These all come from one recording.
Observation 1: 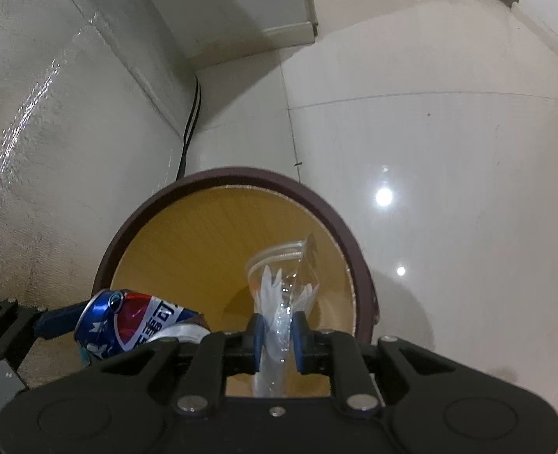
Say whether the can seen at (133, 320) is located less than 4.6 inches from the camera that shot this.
no
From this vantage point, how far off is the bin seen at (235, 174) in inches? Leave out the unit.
10.2
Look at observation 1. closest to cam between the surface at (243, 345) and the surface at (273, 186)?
surface at (243, 345)
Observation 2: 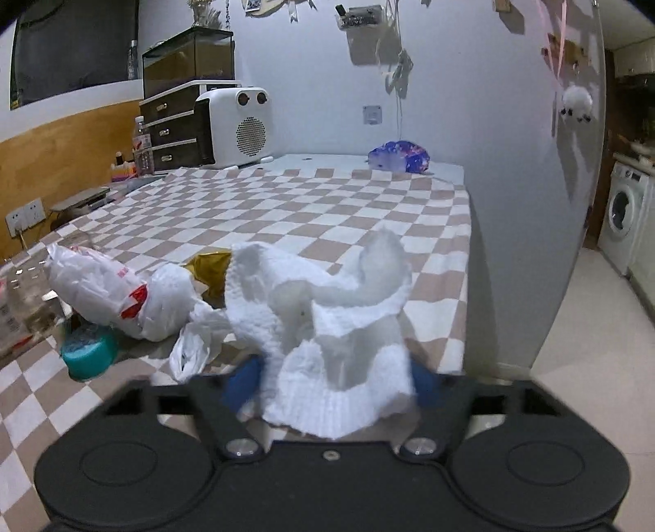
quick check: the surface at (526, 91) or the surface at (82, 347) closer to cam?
surface at (82, 347)
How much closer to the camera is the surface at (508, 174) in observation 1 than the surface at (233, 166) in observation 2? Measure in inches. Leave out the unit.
10.4
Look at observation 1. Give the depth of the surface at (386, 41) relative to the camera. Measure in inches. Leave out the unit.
27.6
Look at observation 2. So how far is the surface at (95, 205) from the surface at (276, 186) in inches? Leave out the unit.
25.8
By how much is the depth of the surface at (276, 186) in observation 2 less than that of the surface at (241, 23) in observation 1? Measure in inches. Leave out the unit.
6.0
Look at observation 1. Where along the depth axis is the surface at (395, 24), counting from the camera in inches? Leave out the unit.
29.2
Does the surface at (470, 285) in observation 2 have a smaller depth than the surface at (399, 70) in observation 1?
no
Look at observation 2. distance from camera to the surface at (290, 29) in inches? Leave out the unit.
27.6
